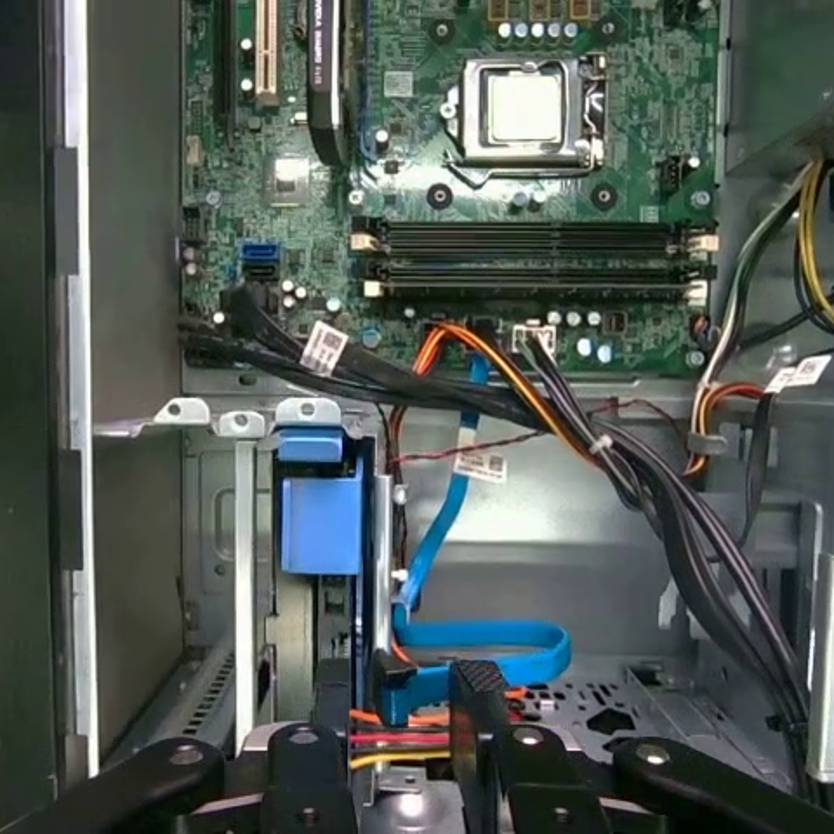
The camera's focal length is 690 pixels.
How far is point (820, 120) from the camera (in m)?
0.258
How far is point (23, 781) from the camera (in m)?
0.178
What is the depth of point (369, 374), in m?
0.257
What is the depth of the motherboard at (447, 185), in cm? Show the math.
True span ~ 24.7 cm
Opposite edges: (181, 183), (714, 188)
Apparent span = sqrt((714 - 181)**2 + (188 - 183)**2) = 533 px
Distance from the camera = focal length * true span / apparent span = 690 * 24.7 / 533 = 32.0 cm
